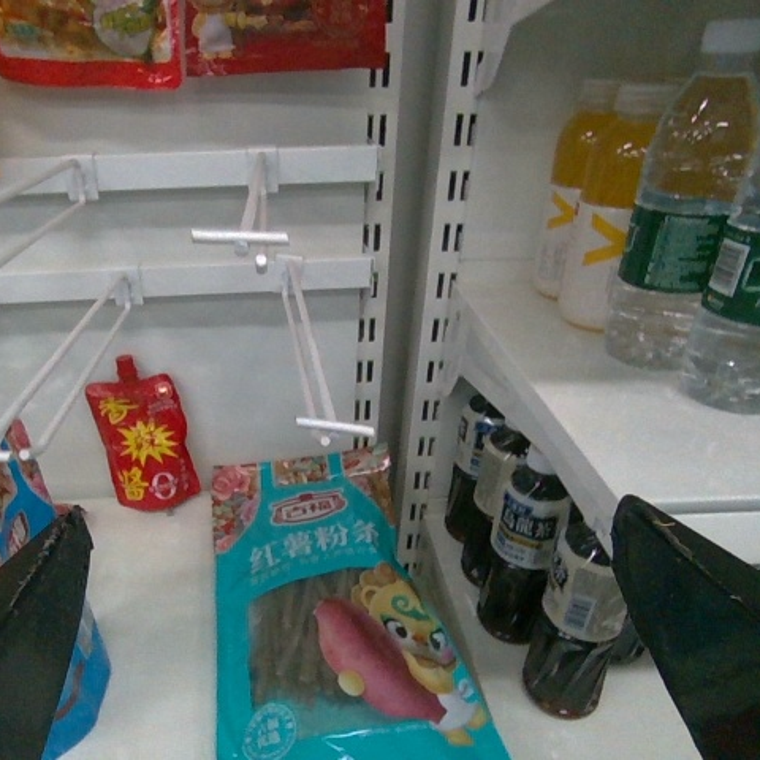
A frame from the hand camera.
Q: How far vertically does the teal snack bag located at (341, 618) sit from the gripper's forward line, in the gripper's own frame?
a. 33.9 cm up
b. 33.9 cm down
A: b
Q: How far must you still advance to be level with the teal snack bag located at (341, 618)?
a. 6.6 cm
b. 13.3 cm
c. 26.9 cm
A: c
